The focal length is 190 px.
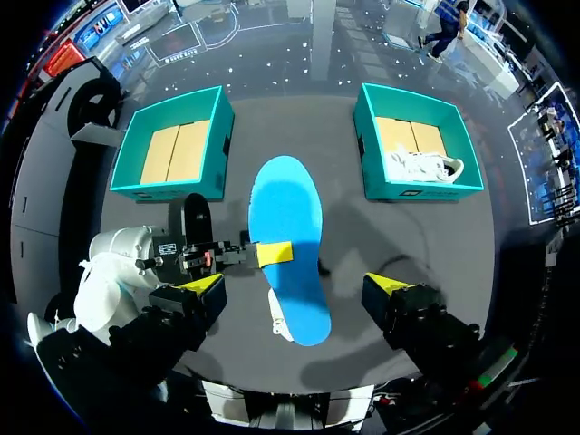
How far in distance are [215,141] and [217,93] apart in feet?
0.545

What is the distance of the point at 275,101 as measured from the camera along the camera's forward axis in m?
0.580

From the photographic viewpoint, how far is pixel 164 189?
1.376 ft

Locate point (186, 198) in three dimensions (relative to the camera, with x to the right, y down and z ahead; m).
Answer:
(-0.127, -0.012, 0.202)

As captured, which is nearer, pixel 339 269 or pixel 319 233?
pixel 319 233

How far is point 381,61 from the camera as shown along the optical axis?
0.412 metres

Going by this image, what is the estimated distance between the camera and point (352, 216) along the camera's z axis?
0.496m

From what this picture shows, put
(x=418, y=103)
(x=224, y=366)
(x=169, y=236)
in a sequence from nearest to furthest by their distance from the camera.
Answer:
(x=169, y=236)
(x=224, y=366)
(x=418, y=103)

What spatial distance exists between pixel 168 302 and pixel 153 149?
0.733m

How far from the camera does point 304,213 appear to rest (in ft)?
0.730

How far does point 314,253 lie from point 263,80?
570 mm

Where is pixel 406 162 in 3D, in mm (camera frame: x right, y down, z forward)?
(290, -119, 427)

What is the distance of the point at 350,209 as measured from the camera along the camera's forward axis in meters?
0.499

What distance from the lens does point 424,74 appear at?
41.4 cm

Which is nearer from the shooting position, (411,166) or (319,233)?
(319,233)

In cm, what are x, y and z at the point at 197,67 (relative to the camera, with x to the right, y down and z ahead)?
(-30.6, -44.6, 42.6)

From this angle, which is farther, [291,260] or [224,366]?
[224,366]

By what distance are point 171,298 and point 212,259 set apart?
13.8cm

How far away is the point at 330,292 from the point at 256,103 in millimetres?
628

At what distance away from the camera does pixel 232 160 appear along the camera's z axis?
0.538m

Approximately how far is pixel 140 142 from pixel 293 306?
72.7 centimetres

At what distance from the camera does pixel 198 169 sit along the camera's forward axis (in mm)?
526

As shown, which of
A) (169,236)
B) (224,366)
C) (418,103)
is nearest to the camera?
(169,236)
